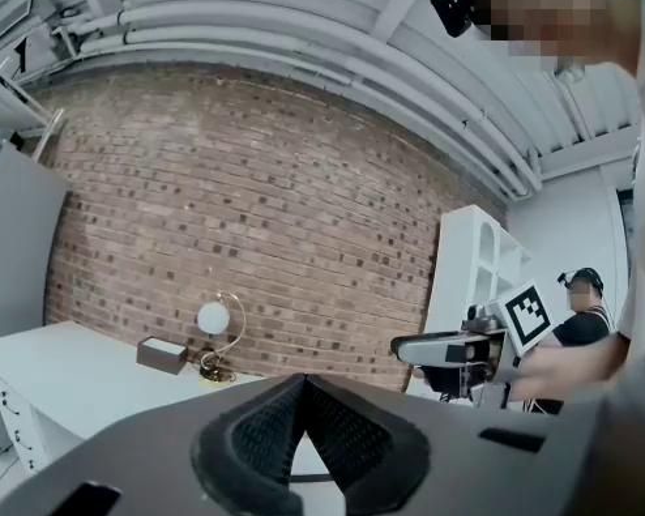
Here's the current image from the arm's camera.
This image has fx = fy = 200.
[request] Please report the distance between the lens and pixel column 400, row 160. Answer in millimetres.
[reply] Looks like 1281 millimetres.
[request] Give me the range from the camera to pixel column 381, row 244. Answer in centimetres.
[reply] Approximately 114.8 centimetres.
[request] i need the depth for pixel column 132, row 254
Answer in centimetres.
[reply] 72.2 centimetres from the camera.
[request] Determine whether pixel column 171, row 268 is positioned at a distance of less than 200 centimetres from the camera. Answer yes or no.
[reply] yes
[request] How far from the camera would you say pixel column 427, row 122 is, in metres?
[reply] I'd say 1.232 metres.
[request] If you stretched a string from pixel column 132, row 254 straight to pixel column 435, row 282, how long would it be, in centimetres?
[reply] ~171.4 centimetres
